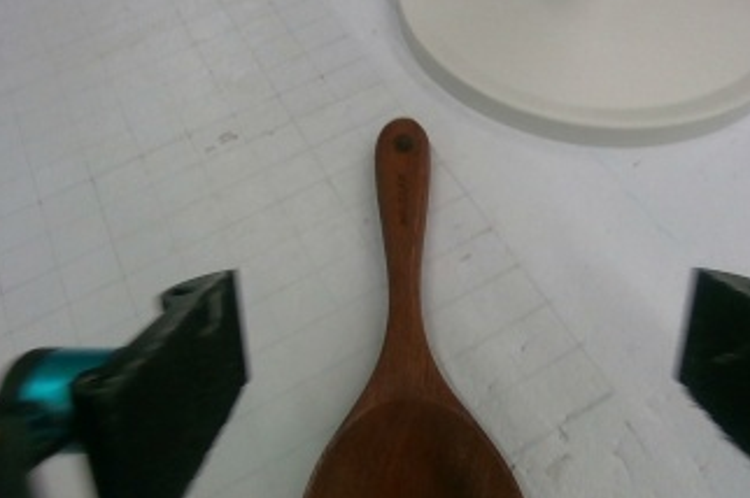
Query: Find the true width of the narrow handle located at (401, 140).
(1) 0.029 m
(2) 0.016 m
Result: 2
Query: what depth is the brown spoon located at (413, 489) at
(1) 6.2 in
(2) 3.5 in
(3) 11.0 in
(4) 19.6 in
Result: 1
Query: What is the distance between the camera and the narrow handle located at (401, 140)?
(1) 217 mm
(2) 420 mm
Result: 1
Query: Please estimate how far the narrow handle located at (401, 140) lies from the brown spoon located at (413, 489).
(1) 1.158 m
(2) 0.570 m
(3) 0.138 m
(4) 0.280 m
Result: 3
